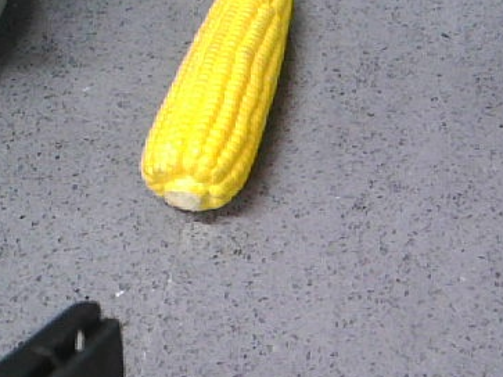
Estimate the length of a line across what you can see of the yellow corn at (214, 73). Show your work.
Real span ≈ 4.7 cm
Endpoints: (183, 61), (272, 97)
Apparent span = √((272 − 183)² + (97 − 61)²) = 96 px
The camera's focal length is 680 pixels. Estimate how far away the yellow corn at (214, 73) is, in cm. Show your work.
Distance from the camera = focal length × real span / apparent span = 680 × 4.7 / 96 = 33.3 cm
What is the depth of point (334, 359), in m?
0.29
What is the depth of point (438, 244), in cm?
32.4
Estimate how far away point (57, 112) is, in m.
0.38
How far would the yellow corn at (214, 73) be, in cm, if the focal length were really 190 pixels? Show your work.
Distance from the camera = focal length × real span / apparent span = 190 × 4.7 / 96 = 9.3 cm
